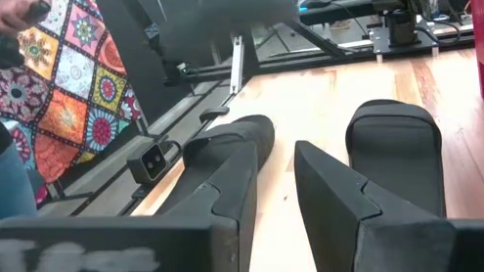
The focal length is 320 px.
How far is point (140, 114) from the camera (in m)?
2.67
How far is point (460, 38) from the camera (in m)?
0.65
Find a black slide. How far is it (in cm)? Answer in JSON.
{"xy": [392, 134], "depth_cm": 35.5}
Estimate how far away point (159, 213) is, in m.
0.34
